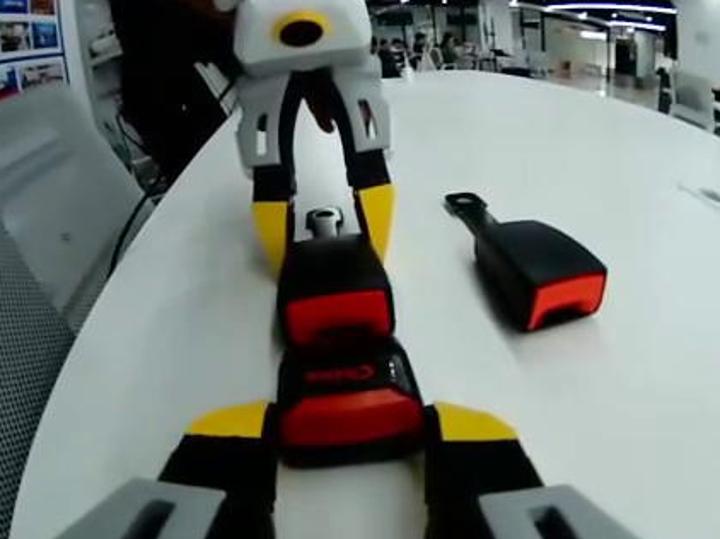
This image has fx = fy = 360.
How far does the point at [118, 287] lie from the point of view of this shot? Roughly 21.6 cm from the viewpoint.
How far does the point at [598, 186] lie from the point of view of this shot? Roughly 28.7 cm from the viewpoint.
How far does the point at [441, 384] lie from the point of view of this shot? Roughly 14.0 cm from the viewpoint.
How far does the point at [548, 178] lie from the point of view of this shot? Roughly 30.7 cm from the viewpoint.
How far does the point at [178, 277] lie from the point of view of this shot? Roughly 22.2 cm from the viewpoint.
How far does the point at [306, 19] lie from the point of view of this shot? Roughly 14.3 cm from the viewpoint.
